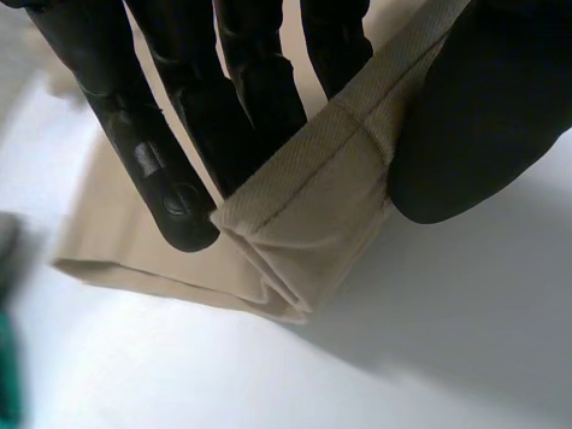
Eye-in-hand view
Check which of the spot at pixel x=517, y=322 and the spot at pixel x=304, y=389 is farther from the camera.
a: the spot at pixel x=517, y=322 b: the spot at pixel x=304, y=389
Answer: b
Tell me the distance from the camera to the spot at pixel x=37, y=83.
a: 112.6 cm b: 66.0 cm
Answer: b
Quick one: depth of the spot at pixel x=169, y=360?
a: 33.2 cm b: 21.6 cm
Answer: b
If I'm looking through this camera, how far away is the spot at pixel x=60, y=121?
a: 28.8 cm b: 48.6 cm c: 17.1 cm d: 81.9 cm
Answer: b
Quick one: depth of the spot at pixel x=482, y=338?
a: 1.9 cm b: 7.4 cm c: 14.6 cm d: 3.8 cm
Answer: c
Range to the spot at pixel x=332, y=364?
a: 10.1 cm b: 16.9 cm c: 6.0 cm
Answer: b
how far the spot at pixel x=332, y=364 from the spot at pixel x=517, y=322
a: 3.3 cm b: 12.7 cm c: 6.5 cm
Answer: c
